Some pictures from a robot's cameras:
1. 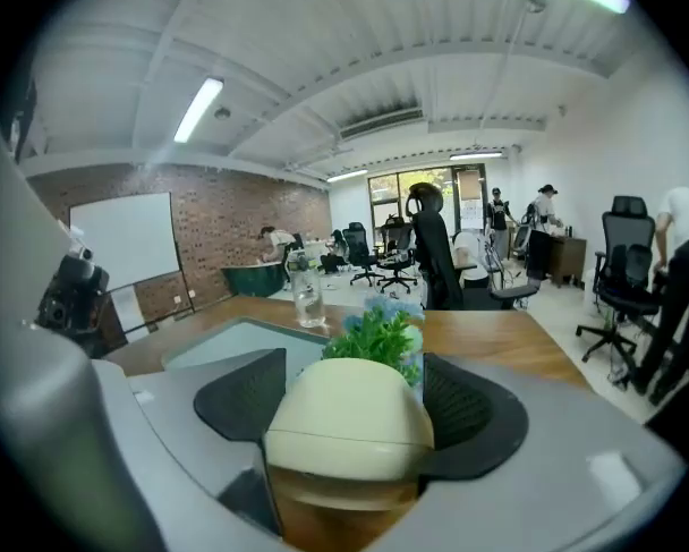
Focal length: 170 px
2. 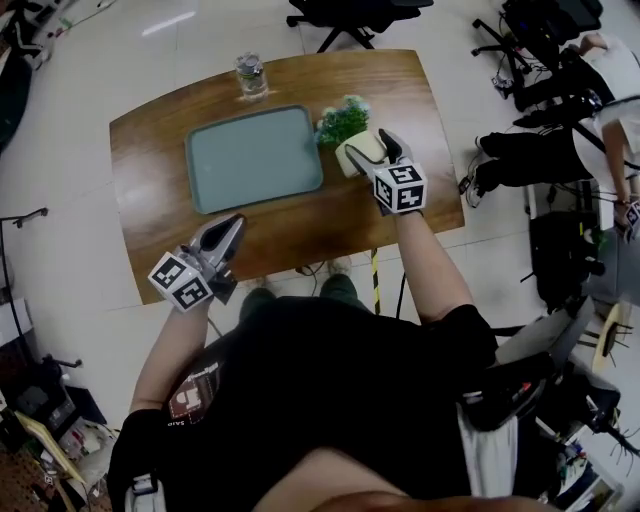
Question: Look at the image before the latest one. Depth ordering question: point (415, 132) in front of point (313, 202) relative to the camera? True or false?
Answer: true

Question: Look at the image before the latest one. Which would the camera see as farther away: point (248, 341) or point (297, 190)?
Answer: Point (297, 190) is farther.

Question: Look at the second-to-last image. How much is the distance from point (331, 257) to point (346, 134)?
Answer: About 265 cm apart.

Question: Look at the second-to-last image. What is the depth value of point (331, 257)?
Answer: Roughly 414 cm.

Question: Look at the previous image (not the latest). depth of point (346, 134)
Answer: It's 240 cm away.

